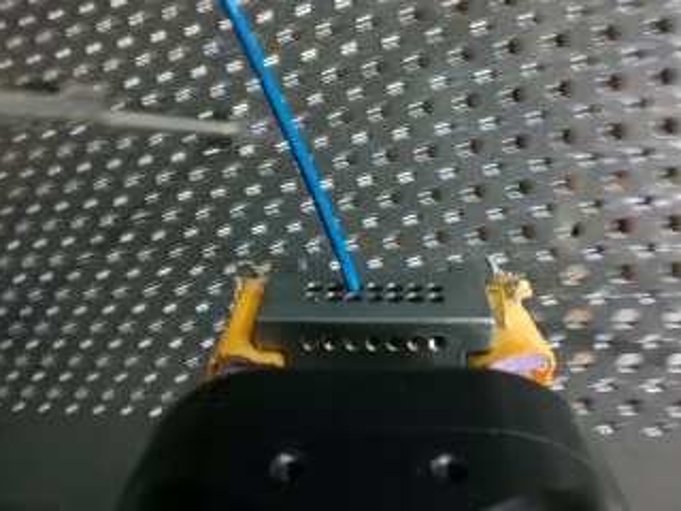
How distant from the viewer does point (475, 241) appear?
0.298 metres

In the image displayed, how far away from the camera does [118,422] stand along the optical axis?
1.241 feet

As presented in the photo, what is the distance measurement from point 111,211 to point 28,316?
8.8cm

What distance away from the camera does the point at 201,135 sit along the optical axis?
1.100 ft

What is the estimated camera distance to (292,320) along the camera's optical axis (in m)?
0.113

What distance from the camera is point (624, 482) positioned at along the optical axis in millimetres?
297

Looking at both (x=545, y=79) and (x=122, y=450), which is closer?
(x=545, y=79)

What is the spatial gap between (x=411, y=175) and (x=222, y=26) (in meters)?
0.123

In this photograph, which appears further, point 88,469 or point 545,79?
point 88,469

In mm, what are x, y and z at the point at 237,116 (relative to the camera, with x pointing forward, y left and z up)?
(329, 52, 70)

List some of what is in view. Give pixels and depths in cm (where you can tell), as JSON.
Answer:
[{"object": "blue cable", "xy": [296, 147]}, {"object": "perforated table", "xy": [616, 160], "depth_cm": 27.2}, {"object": "black connector", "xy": [371, 314], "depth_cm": 11.2}]

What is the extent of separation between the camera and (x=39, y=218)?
37.9 centimetres

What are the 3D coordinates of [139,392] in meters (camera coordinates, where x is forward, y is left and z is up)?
(0.373, 0.115, -0.079)

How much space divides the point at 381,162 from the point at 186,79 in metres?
0.118

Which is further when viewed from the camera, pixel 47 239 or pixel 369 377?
pixel 47 239

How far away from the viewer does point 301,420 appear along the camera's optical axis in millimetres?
79

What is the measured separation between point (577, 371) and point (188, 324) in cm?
20.4

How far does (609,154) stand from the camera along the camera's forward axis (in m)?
0.272
